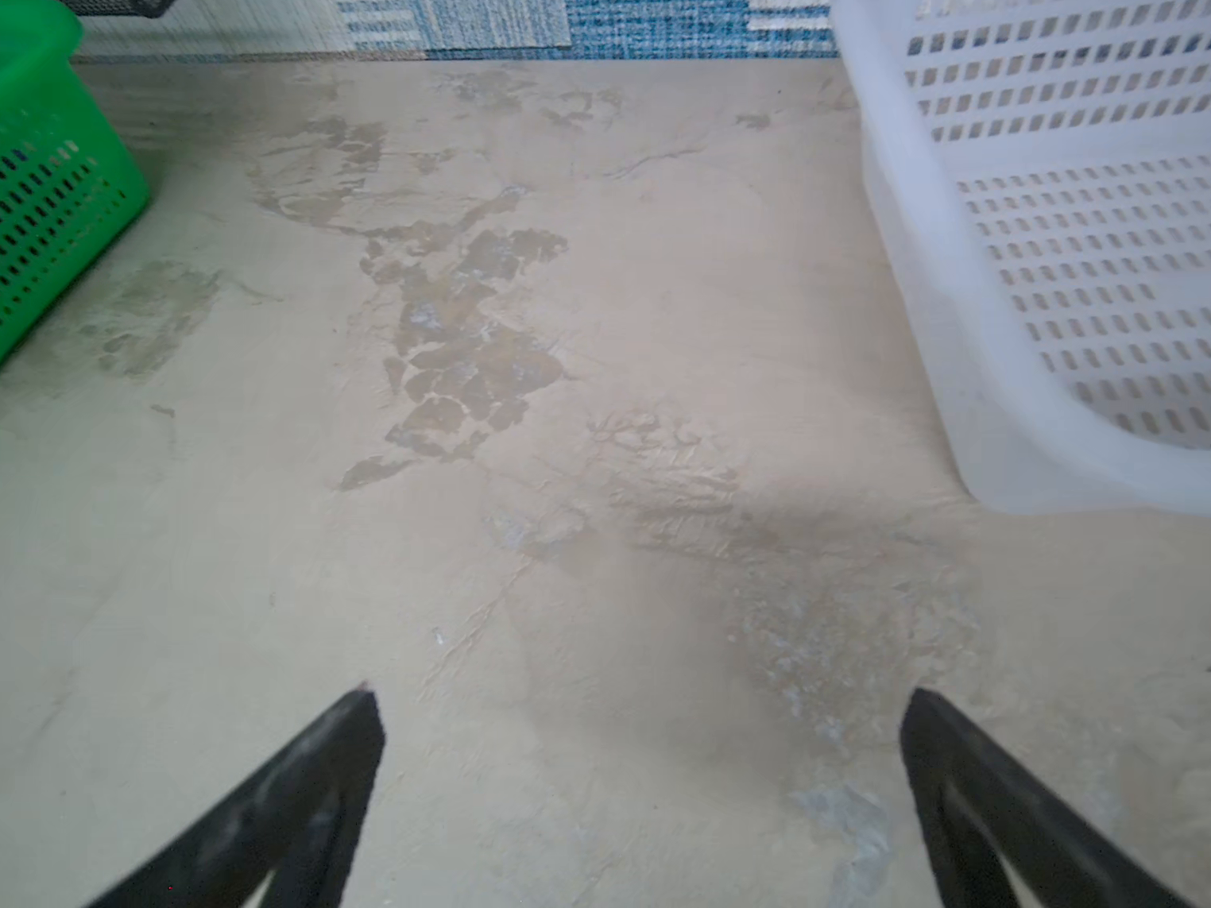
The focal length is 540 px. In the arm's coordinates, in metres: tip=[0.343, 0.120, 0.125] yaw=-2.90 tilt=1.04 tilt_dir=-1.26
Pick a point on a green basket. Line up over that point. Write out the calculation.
Green basket: pixel (17, 184)
Spot straight below the gripper: (673, 761)
Offset right in the image ≈ -0.348 m
Offset up in the image ≈ 0.259 m
Image right, in the arm's axes = (cos(yaw), sin(yaw)) = (cos(-2.90), sin(-2.90)) = (-0.971, -0.239)
Image up, in the arm's axes = (-sin(yaw), cos(yaw)) = (0.239, -0.971)
Move = offset right × image right + offset up × image up = -0.348 × (-0.971, -0.239) + 0.259 × (0.239, -0.971) = (0.400, -0.168) m
New position = tip + move = (0.343, 0.120) + (0.400, -0.168) = (0.743, -0.048) m
Length of the move = √(0.400² + (-0.168)²) = 0.434 m
Already lined up (within 0.02 m)? 0.434 ≥ 0.02, so no
